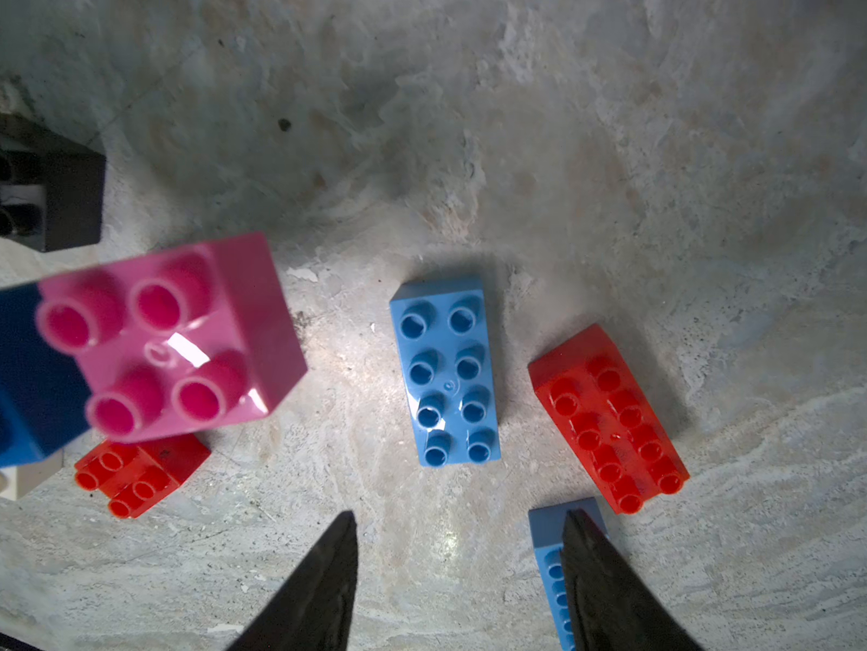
- Gripper needs to face the pink square brick. What's the shift across and up/down? A rough figure will do.
- left: 5 cm, up: 6 cm
- What's the z-distance of the pink square brick from the camera? A rough figure will do.
- roughly 6 cm
